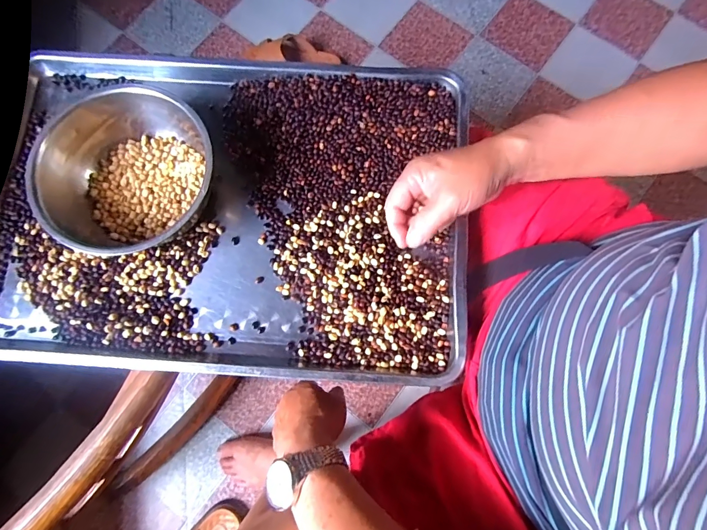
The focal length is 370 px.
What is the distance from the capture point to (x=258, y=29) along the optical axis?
99.6 cm

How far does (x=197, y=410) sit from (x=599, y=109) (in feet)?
2.699

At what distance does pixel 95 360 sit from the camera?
1.329 ft

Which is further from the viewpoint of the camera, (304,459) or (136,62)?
(136,62)

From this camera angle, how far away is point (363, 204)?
455mm

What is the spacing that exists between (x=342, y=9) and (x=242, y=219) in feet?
2.700

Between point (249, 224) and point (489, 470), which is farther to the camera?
point (249, 224)

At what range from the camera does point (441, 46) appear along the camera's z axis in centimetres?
97.1

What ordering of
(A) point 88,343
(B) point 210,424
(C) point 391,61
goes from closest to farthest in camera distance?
1. (A) point 88,343
2. (B) point 210,424
3. (C) point 391,61

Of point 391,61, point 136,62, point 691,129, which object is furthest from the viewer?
point 391,61

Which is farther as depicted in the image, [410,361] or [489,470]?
[410,361]

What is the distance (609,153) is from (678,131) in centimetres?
5.3

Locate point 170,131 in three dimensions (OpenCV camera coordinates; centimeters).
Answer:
(-22.9, -16.8, 46.1)

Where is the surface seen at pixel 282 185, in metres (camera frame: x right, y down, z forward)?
(-0.090, -0.101, 0.465)

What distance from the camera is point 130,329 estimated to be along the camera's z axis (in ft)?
1.383

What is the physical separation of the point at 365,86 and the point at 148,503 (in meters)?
0.891

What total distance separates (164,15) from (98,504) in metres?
1.182

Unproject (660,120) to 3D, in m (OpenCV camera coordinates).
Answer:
(0.274, -0.130, 0.328)

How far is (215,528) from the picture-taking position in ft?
2.412

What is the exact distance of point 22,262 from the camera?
441mm

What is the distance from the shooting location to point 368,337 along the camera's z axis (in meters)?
0.424

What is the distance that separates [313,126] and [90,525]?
88.7 centimetres

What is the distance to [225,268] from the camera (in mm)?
449
